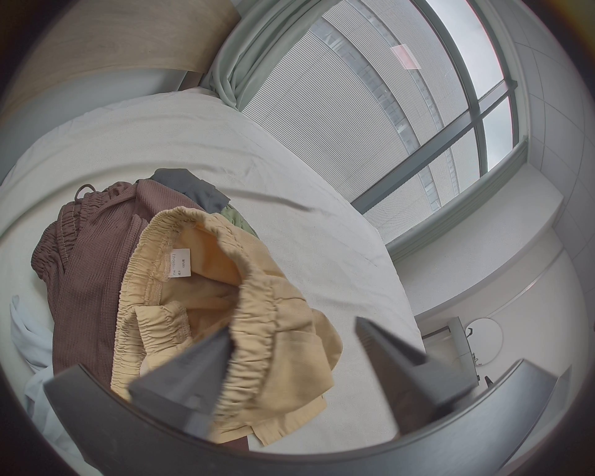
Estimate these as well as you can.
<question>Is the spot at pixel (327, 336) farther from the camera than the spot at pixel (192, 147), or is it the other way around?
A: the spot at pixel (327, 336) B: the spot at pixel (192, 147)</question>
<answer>B</answer>
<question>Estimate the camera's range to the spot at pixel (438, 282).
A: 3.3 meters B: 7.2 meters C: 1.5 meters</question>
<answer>C</answer>
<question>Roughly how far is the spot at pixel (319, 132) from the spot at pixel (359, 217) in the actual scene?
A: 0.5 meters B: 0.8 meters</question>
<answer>B</answer>
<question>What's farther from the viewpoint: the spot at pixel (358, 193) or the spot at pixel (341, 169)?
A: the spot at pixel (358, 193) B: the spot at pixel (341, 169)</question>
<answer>A</answer>
